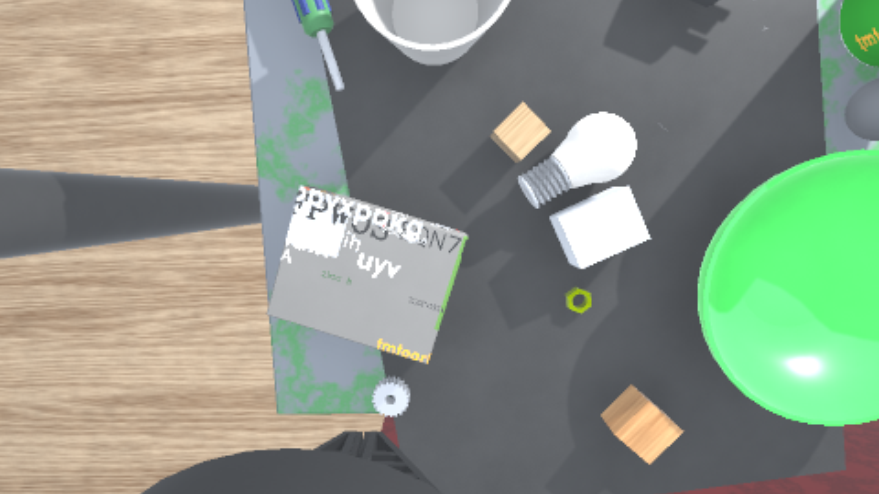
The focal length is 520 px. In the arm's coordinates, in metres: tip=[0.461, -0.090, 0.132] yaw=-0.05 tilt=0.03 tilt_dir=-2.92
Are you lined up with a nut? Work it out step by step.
Nut: at (583, 306)
Spot straight below the gripper: (405, 312)
Offset right in the image ≈ 0.125 m
Offset up in the image ≈ -0.002 m
Image right, in the arm's axes = (cos(yaw), sin(yaw)) = (cos(-0.05), sin(-0.05)) = (0.999, -0.050)
Image up, in the arm's axes = (-sin(yaw), cos(yaw)) = (0.050, 0.999)
Move = offset right × image right + offset up × image up = 0.125 × (0.999, -0.050) + (-0.002) × (0.050, 0.999) = (0.125, -0.008) m
New position = tip + move = (0.461, -0.090) + (0.125, -0.008) = (0.586, -0.098) m
Distance to move = √(0.125² + (-0.008)²) = 0.125 m
Lined up (within 0.02 m)? 0.125 ≥ 0.02, so no
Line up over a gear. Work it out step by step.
Gear: at (394, 401)
Spot straight below the gripper: (405, 312)
Offset right in the image ≈ -0.010 m
Offset up in the image ≈ -0.076 m
Image right, in the arm's axes = (cos(yaw), sin(yaw)) = (cos(-0.05), sin(-0.05)) = (0.999, -0.050)
Image up, in the arm's axes = (-sin(yaw), cos(yaw)) = (0.050, 0.999)
Move = offset right × image right + offset up × image up = -0.010 × (0.999, -0.050) + (-0.076) × (0.050, 0.999) = (-0.014, -0.075) m
New position = tip + move = (0.461, -0.090) + (-0.014, -0.075) = (0.447, -0.165) m
Distance to move = √((-0.014)² + (-0.075)²) = 0.076 m
Lined up before moving (within 0.02 m)? 0.076 ≥ 0.02, so no
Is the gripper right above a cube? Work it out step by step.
Cube: at (520, 132)
Spot straight below the gripper: (405, 312)
Offset right in the image ≈ 0.074 m
Offset up in the image ≈ 0.118 m
Image right, in the arm's axes = (cos(yaw), sin(yaw)) = (cos(-0.05), sin(-0.05)) = (0.999, -0.050)
Image up, in the arm's axes = (-sin(yaw), cos(yaw)) = (0.050, 0.999)
Move = offset right × image right + offset up × image up = 0.074 × (0.999, -0.050) + 0.118 × (0.050, 0.999) = (0.080, 0.114) m
New position = tip + move = (0.461, -0.090) + (0.080, 0.114) = (0.541, 0.024) m
Distance to move = √(0.080² + 0.114²) = 0.139 m
Lined up (within 0.02 m)? 0.139 ≥ 0.02, so no
